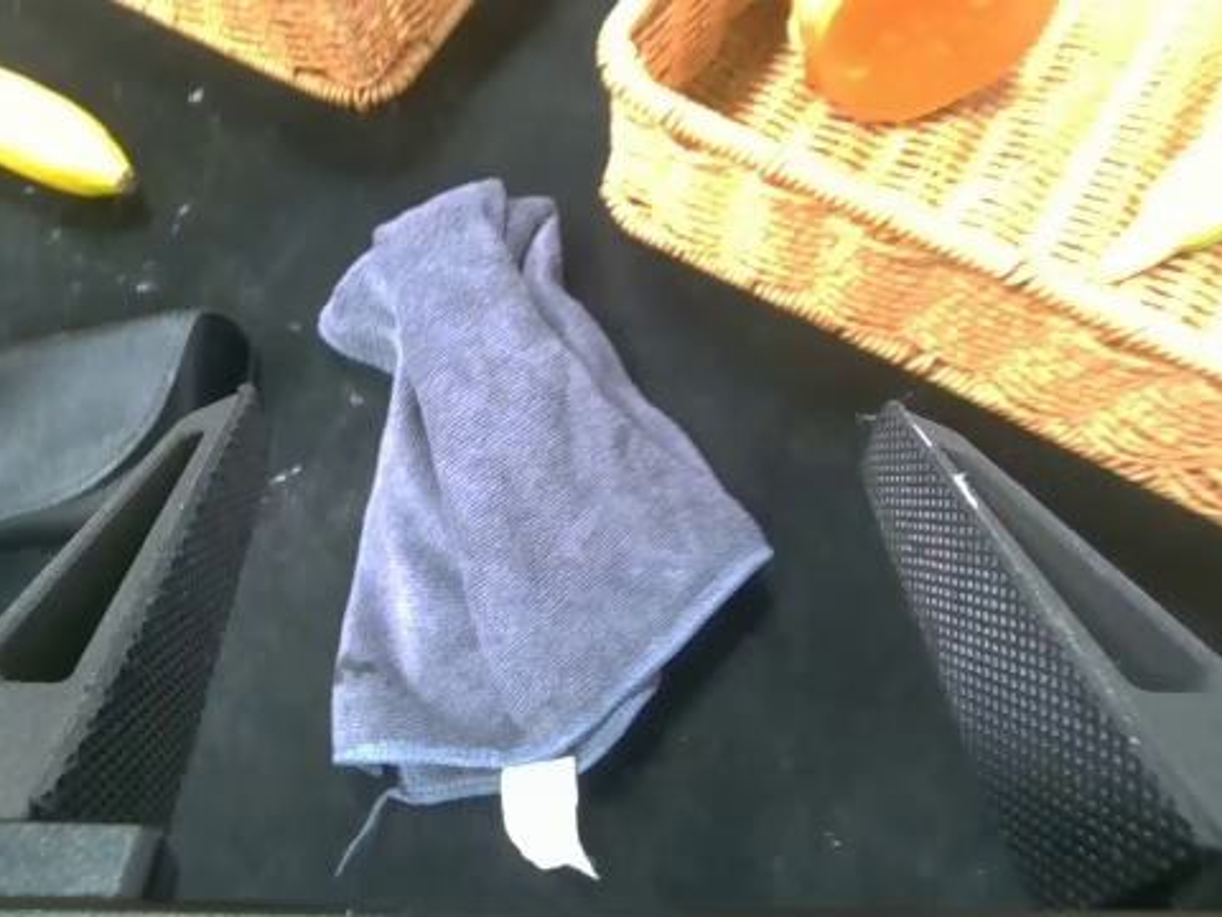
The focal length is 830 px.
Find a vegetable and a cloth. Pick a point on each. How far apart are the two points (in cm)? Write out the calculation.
Vegetable: at (902, 54), depth ≈ 26.2 cm
Cloth: at (563, 543), depth ≈ 24.3 cm
Difference across the image ≈ 19.0 cm
Depth difference = 26.2 − 24.3 = 1.9 cm
Straight-line distance = √(difference across the image² + depth difference²) = √(19.0² + 1.9²) = 19.1 cm
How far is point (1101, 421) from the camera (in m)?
0.235
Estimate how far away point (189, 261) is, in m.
0.321
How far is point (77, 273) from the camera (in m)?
0.326
